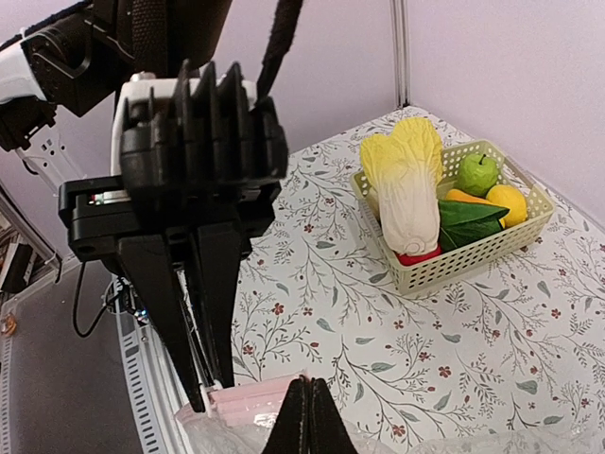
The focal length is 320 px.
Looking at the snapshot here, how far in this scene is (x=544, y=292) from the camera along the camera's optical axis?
392mm

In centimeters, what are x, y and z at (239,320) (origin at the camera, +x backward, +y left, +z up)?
(-47.1, 9.8, -14.4)

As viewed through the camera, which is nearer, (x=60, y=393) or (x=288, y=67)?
(x=60, y=393)

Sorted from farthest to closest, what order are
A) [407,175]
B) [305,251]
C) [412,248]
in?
[305,251] > [407,175] > [412,248]

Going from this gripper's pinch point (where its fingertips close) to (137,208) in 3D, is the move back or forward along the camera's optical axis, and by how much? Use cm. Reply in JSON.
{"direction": "forward", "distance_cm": 2.0}

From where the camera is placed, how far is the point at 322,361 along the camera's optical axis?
0.405 m

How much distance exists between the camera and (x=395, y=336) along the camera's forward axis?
409mm

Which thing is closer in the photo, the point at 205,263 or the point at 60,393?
the point at 205,263

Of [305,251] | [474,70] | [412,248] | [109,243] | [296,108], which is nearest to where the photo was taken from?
[109,243]

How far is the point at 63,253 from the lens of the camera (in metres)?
0.637

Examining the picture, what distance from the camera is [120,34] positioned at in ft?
0.411

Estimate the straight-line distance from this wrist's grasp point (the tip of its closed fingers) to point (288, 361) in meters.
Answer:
0.346

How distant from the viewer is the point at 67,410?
386 mm

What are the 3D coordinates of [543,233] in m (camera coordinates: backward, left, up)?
(-0.463, -0.424, -0.013)

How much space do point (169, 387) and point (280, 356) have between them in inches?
6.88

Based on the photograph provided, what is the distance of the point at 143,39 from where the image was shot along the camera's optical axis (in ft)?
0.389

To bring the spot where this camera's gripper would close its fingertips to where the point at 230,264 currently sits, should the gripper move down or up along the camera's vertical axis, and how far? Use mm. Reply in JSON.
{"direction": "up", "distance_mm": 37}

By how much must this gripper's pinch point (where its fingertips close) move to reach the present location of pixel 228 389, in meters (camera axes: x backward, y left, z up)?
(-0.021, 0.031, -0.012)

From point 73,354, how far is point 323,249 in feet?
1.677

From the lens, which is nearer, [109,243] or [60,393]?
[109,243]

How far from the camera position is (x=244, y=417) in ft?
0.349

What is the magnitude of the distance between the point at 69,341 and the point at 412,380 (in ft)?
1.984

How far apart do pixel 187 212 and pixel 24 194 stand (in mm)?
683

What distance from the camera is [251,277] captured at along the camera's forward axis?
522mm

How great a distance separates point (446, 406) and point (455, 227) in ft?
0.788

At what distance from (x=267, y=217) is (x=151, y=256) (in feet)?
0.209

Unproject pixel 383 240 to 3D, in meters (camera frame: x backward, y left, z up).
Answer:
(-0.414, -0.104, -0.020)
